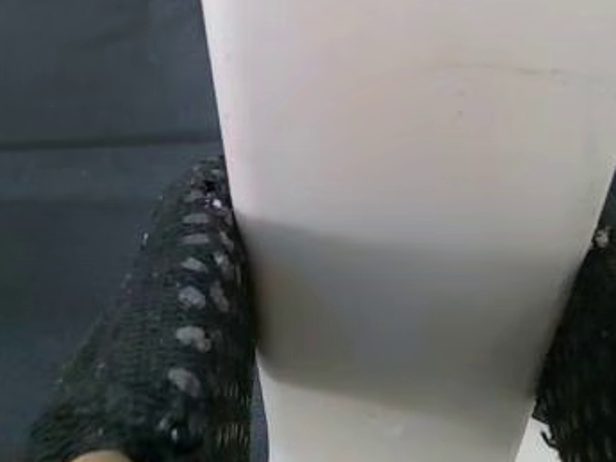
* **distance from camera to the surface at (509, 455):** 95 millimetres
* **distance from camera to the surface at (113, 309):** 66 millimetres
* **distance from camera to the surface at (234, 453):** 69 millimetres
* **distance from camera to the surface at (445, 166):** 65 millimetres
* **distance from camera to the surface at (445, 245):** 70 millimetres
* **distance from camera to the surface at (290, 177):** 68 millimetres
